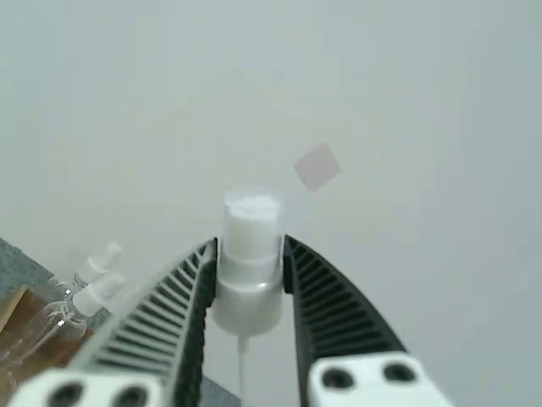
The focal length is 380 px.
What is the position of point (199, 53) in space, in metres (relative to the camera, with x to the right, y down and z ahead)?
(-0.084, -0.182, 0.460)

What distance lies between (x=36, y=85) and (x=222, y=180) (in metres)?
0.24

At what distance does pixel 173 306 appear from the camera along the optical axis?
9.9 cm

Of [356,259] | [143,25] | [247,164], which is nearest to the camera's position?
[143,25]

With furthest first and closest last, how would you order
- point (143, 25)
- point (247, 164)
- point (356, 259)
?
point (356, 259) > point (247, 164) > point (143, 25)

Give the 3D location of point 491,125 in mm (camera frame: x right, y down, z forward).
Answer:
(345, -124, 595)

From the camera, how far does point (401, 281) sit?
2.168 feet

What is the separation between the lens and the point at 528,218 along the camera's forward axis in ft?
2.23

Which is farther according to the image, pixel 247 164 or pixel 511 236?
pixel 511 236

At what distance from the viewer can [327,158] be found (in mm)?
550

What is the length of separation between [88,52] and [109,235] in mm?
221

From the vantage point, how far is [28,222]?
18.42 inches

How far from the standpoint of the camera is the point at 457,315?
28.54 inches

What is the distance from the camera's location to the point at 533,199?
0.67 meters

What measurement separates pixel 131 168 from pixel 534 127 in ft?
2.05

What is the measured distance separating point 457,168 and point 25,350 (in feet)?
2.01

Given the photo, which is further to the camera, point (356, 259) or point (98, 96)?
point (356, 259)

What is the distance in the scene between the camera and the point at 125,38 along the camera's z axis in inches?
17.11

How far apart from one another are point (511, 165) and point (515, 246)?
0.16 m

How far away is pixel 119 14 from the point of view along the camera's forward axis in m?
0.43

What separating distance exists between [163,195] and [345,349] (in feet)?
1.48

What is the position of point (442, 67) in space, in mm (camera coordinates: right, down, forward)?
(245, -196, 544)

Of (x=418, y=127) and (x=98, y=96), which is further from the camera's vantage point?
(x=418, y=127)
